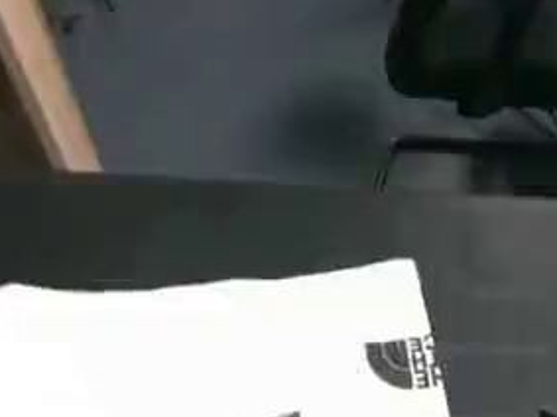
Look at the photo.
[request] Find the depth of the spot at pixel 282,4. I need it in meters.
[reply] Depth: 3.141 m.
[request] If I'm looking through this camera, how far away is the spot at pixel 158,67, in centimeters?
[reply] The camera is 267.6 cm from the spot at pixel 158,67.
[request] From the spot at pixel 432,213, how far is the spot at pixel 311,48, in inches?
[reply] Close to 97.8 in.
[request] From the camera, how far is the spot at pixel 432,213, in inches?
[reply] I'd estimate 12.1 in.
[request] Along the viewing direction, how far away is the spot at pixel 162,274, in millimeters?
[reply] Somewhere near 293 mm.
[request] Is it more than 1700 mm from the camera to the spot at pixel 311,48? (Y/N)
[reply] Y
